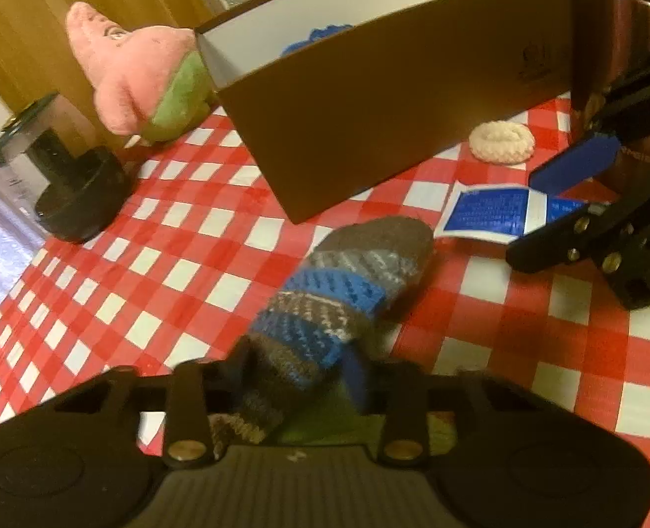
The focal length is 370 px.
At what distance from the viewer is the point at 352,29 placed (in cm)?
17.3

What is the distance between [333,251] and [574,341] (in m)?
0.142

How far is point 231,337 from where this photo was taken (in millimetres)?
230

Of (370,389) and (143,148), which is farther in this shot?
(143,148)

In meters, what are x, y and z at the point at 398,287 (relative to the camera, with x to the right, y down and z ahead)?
(0.033, 0.010, 0.163)

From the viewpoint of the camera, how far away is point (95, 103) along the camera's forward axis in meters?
0.330

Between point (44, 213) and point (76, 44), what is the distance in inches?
9.10

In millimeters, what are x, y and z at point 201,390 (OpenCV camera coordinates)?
(-29, 31, 82)

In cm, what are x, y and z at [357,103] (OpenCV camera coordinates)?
(2.1, -9.7, 21.0)

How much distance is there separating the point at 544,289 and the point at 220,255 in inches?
8.98

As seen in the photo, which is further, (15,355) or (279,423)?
(15,355)

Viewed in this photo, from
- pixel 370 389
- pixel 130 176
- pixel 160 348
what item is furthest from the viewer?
pixel 130 176

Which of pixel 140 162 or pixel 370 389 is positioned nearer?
pixel 370 389

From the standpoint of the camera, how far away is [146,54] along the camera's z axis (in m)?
0.335

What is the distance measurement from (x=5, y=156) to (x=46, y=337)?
0.191m

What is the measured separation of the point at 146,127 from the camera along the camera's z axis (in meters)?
0.376

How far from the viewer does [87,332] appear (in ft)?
0.894

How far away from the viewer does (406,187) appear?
0.846ft

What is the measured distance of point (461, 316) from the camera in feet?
0.635

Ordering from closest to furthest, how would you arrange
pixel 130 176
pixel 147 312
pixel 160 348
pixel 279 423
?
pixel 279 423
pixel 160 348
pixel 147 312
pixel 130 176

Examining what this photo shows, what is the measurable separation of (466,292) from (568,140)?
16.2 centimetres

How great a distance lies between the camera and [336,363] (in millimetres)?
148

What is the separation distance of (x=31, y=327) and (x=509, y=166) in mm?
475
